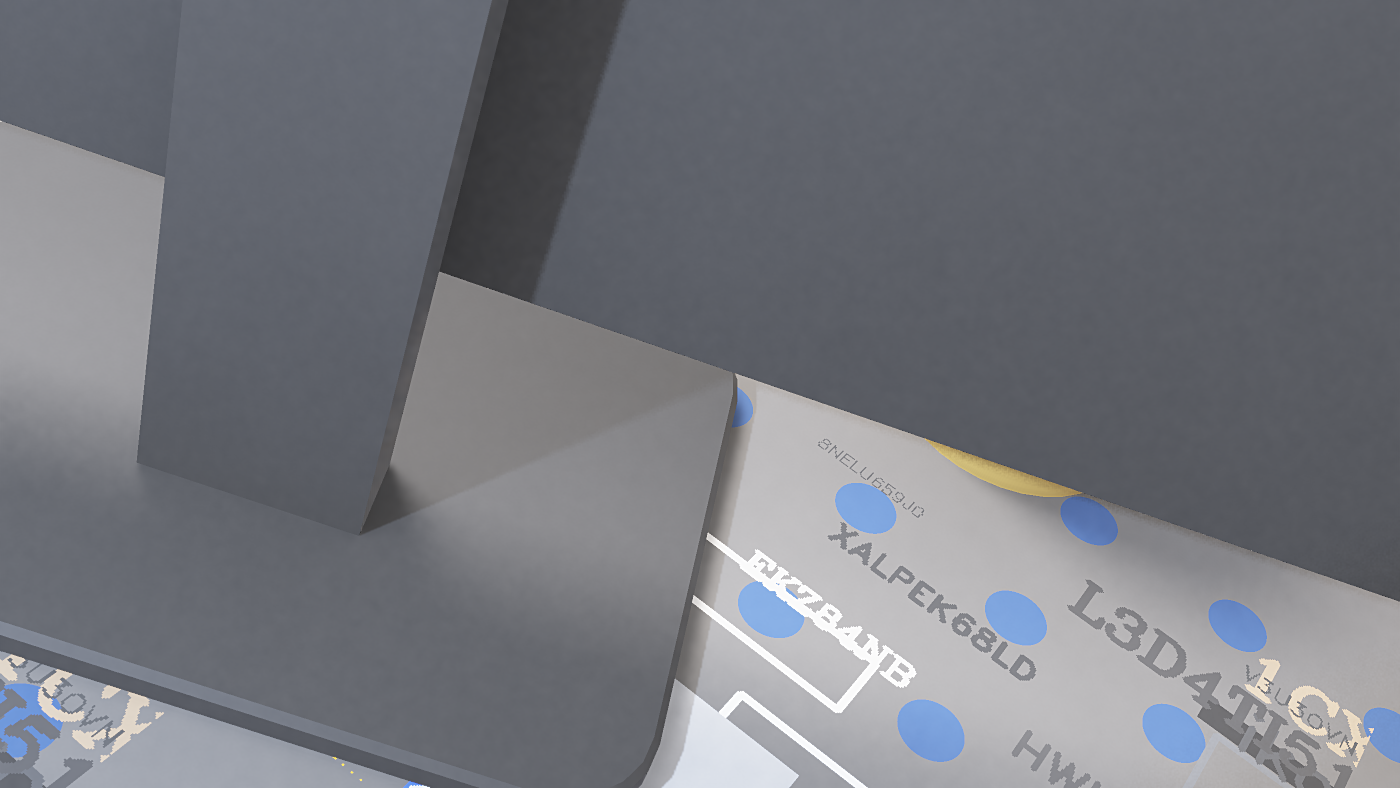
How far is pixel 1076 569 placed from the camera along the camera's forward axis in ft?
1.613

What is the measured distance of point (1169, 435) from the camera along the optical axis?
384 millimetres

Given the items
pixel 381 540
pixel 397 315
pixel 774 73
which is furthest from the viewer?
pixel 381 540

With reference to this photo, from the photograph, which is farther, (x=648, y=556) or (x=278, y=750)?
(x=648, y=556)

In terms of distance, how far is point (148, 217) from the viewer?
465 millimetres

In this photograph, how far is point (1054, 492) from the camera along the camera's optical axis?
508 mm

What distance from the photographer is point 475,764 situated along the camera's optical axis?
38.0 cm

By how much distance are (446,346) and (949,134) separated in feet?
0.574

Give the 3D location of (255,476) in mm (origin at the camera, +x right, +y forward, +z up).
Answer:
(-104, 405, -19)

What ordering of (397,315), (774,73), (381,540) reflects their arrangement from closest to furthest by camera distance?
(774,73)
(397,315)
(381,540)

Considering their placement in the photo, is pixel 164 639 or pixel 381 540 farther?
pixel 381 540

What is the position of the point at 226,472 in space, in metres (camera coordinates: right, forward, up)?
(-0.111, 0.406, -0.018)

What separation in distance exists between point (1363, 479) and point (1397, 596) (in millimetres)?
40

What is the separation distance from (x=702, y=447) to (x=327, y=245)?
0.145m

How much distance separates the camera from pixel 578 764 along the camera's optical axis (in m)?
0.388

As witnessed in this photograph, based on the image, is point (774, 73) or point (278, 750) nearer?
point (774, 73)

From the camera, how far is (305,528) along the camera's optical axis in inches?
16.16

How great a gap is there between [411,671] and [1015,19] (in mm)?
195

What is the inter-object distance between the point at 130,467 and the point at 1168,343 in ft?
0.785

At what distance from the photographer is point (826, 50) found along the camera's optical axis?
1.093ft

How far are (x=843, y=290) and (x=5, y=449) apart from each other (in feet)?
0.648

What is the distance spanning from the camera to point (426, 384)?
17.85 inches

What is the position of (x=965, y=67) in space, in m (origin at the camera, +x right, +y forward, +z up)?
(0.051, 0.330, 0.062)
